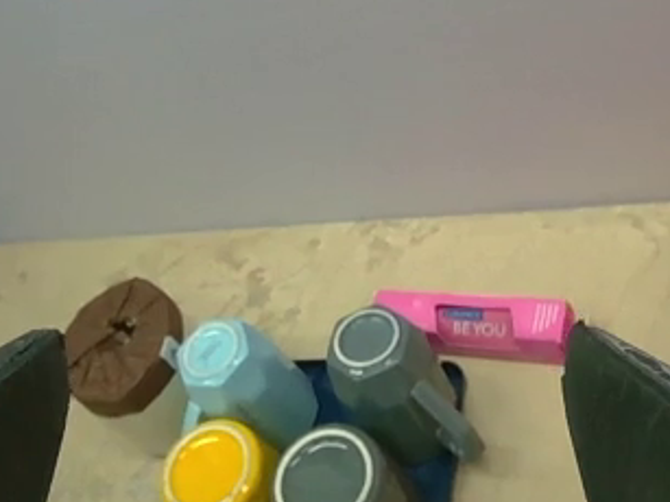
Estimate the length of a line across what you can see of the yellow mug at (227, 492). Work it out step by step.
Physical size ≈ 7.6 cm
Opposite edges: (165, 500), (269, 487)
Size in the image = √((269 - 165)² + (500 - 487)²) = 105 px
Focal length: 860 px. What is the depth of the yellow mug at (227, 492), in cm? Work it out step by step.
Depth = focal length × physical size / size in the image = 860 × 7.6 / 105 = 62.2 cm
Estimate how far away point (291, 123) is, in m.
0.748
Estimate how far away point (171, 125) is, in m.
0.788
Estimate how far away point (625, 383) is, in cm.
11.8
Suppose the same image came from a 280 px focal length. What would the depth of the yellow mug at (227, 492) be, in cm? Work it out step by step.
Depth = focal length × physical size / size in the image = 280 × 7.6 / 105 = 20.3 cm
